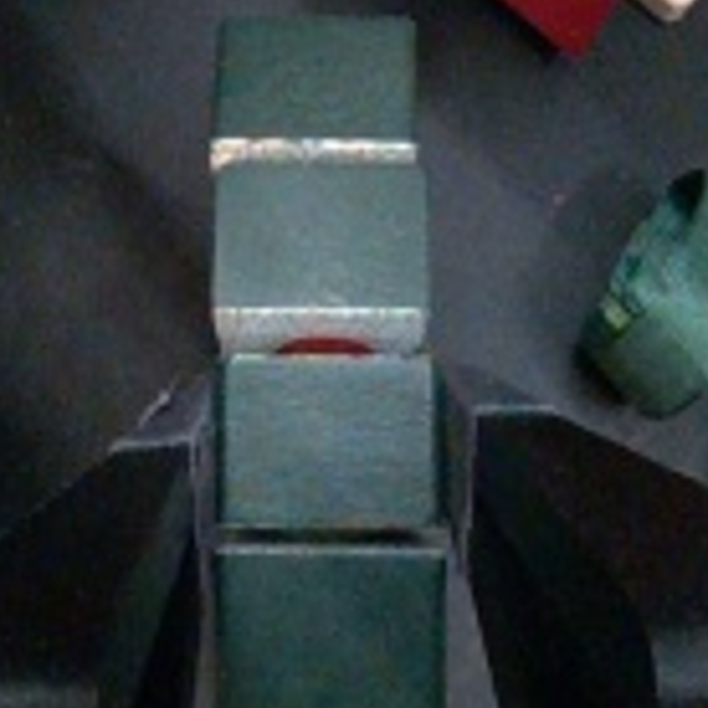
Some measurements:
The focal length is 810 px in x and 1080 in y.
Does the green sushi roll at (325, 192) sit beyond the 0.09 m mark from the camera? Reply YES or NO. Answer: YES
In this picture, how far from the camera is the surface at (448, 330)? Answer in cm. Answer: 22.0 cm
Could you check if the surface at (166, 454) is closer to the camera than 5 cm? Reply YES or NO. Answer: NO
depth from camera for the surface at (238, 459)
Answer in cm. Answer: 12.6 cm
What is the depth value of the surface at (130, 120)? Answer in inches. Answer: 8.6 in
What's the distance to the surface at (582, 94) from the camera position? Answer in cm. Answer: 23.0 cm
